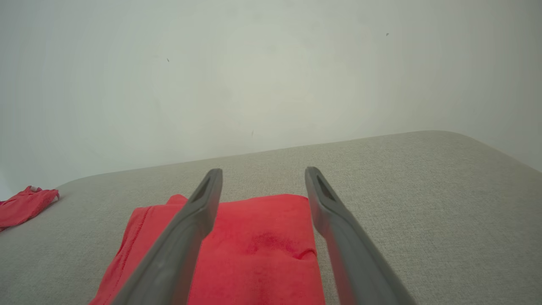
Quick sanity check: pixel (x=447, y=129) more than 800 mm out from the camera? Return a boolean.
False
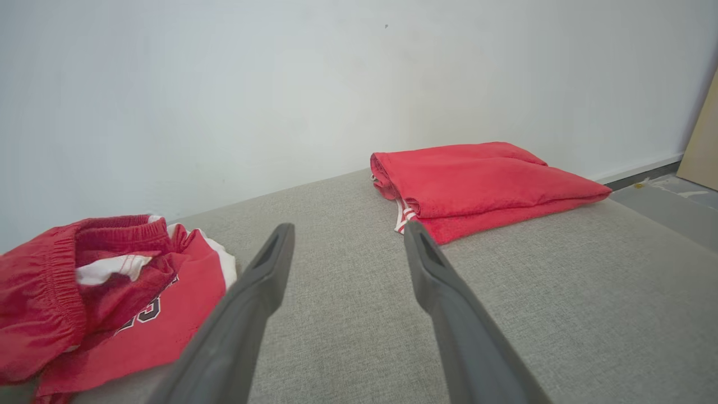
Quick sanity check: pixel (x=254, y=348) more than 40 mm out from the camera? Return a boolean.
True
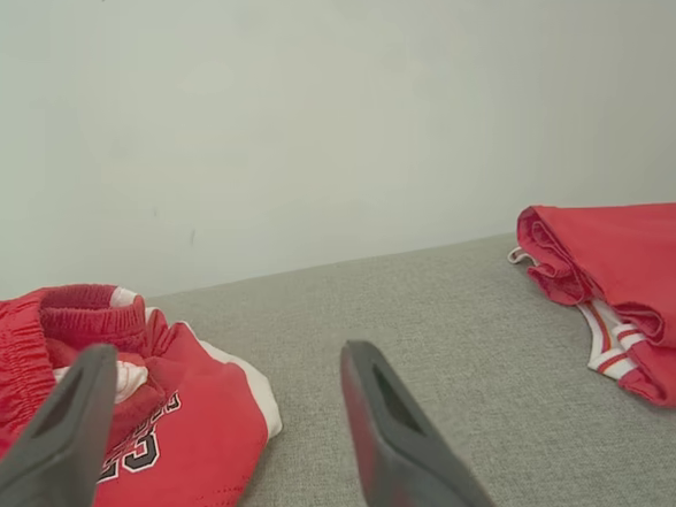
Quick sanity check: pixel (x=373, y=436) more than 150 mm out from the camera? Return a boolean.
False
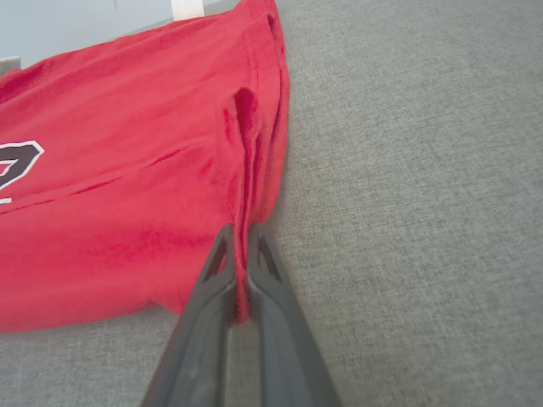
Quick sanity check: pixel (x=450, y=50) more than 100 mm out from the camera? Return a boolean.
True
